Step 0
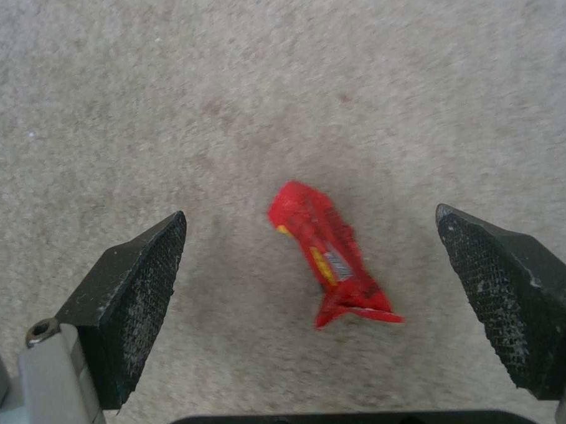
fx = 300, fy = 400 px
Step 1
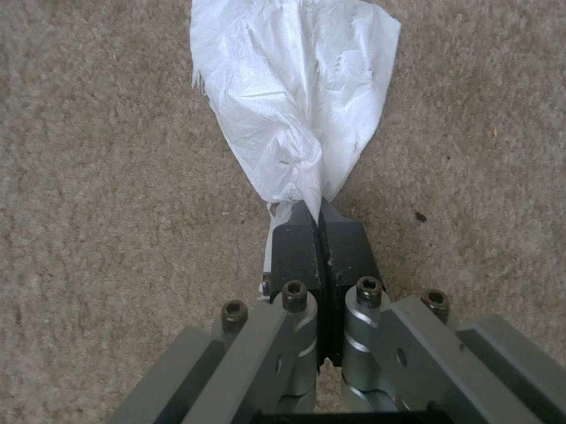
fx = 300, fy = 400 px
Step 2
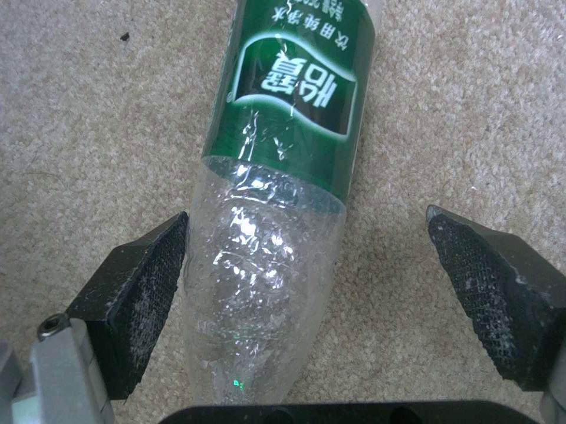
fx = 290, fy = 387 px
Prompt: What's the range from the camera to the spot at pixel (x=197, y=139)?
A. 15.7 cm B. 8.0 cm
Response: A

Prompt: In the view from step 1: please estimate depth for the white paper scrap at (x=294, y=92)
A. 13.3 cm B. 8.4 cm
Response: A

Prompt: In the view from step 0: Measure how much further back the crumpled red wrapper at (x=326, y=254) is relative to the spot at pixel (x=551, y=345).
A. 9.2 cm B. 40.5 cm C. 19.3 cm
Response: A

